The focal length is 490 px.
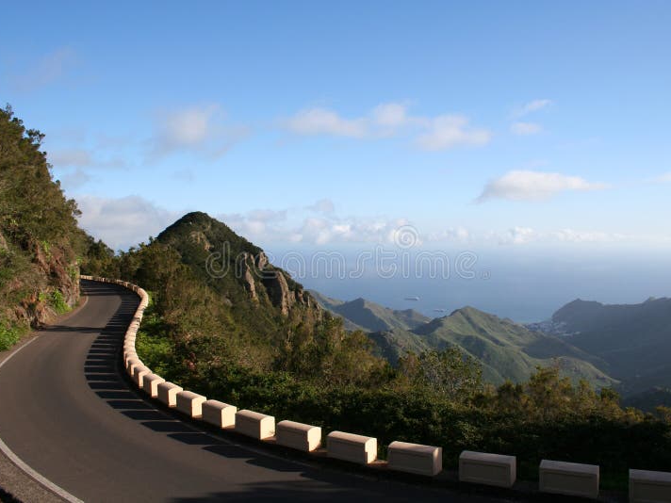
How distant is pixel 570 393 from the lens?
20.4 meters

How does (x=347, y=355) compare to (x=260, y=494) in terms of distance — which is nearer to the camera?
(x=260, y=494)

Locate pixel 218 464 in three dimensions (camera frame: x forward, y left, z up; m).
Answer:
(7.94, 1.89, -3.45)

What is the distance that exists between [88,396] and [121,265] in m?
49.6

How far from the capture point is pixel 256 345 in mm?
28060

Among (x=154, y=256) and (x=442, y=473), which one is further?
(x=154, y=256)

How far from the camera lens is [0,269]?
17223 mm

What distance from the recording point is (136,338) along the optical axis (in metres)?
19.0

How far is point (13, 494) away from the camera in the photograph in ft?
23.1

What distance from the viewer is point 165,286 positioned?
24.6 m

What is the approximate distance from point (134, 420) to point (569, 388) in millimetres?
17734

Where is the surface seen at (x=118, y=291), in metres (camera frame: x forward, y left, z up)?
(39.17, 17.21, -3.18)

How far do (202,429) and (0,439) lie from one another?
142 inches

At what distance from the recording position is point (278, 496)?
6.75 m

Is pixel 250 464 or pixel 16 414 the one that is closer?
pixel 250 464

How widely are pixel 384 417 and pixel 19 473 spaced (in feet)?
20.8

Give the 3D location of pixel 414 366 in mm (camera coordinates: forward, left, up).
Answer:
(22881, -3711, -5437)

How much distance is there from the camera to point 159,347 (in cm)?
1830

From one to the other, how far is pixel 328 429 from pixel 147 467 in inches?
141

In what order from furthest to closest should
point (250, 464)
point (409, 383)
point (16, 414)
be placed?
1. point (409, 383)
2. point (16, 414)
3. point (250, 464)

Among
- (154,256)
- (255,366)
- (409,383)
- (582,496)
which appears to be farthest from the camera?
(154,256)

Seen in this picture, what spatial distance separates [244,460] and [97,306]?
25526mm

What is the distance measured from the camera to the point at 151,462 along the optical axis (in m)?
8.09
